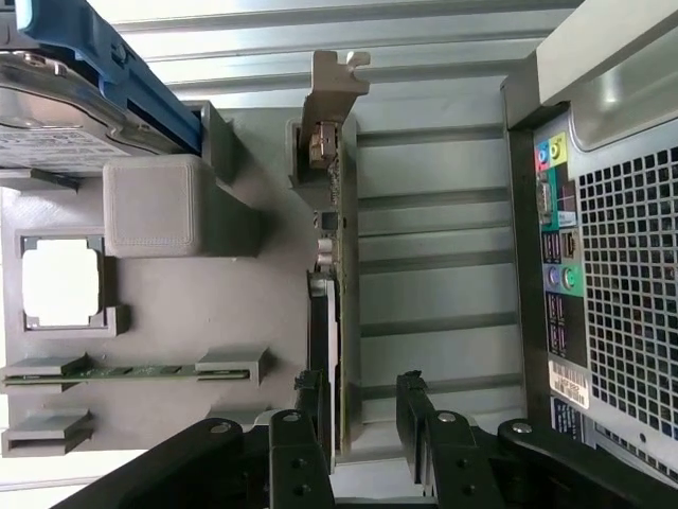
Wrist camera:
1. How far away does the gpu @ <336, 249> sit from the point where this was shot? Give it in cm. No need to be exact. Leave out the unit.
18
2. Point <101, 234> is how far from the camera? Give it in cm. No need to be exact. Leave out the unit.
24
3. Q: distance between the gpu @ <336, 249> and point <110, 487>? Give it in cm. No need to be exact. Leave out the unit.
12
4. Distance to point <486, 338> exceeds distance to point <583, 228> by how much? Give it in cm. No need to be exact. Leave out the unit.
6
